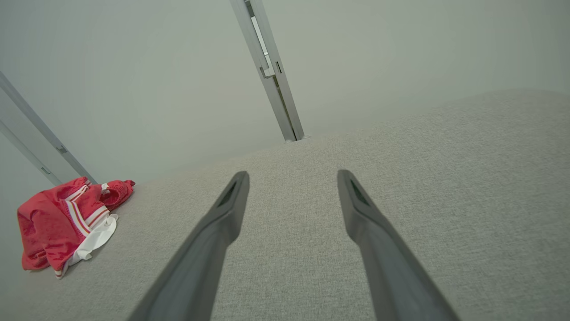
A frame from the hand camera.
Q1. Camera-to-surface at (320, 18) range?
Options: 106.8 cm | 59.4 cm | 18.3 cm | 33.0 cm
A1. 59.4 cm

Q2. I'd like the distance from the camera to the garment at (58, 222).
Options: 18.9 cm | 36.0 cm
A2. 36.0 cm

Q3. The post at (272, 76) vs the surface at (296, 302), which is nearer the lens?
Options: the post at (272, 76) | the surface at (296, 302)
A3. the surface at (296, 302)

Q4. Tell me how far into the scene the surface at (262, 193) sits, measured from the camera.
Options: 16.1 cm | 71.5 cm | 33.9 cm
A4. 33.9 cm

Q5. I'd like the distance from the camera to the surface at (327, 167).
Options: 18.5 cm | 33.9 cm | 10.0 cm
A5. 33.9 cm

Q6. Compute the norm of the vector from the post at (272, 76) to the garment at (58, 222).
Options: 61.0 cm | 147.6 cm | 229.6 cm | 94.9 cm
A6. 61.0 cm

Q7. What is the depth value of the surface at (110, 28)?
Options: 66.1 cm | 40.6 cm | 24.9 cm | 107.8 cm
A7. 66.1 cm

